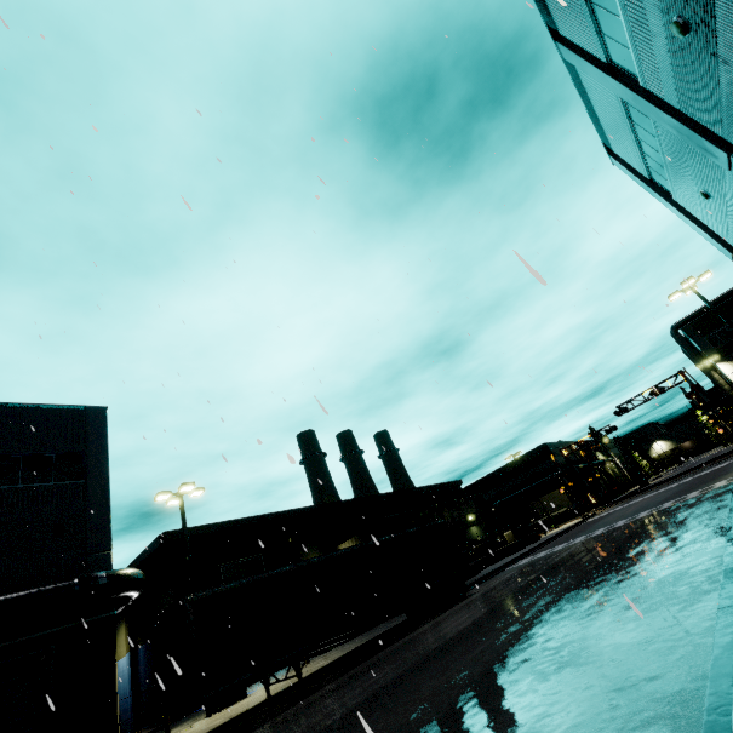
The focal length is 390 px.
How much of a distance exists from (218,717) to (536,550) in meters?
25.7

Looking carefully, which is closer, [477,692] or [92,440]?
[477,692]

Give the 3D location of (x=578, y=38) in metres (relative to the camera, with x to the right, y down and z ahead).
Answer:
(6.86, -10.65, 12.43)

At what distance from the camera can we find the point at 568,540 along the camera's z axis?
28.0m

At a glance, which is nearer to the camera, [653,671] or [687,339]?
[653,671]

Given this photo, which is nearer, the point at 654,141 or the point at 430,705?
the point at 430,705

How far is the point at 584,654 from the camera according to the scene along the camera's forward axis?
6248mm

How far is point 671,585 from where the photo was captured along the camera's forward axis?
7.73 m

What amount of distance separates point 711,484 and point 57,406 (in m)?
36.6

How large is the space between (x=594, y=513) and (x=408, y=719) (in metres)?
48.7

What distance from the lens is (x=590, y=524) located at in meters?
35.4

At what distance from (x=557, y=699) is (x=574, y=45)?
695 inches

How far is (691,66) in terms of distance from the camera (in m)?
8.79

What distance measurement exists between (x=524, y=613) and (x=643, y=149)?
59.2ft

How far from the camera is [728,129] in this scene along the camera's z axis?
9527 millimetres

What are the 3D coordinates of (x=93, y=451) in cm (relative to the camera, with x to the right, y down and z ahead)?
(-1363, 421, 1932)

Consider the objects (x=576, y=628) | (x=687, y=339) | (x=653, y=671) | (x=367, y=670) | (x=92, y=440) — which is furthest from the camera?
(x=687, y=339)

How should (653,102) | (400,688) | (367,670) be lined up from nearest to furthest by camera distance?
(400,688) → (653,102) → (367,670)

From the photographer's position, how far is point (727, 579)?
21.3 ft

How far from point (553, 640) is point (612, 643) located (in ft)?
5.79

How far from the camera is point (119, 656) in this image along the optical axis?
33.8 m

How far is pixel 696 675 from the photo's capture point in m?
4.31

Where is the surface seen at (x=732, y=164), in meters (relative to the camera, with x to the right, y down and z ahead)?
(9.59, -5.32, 10.16)
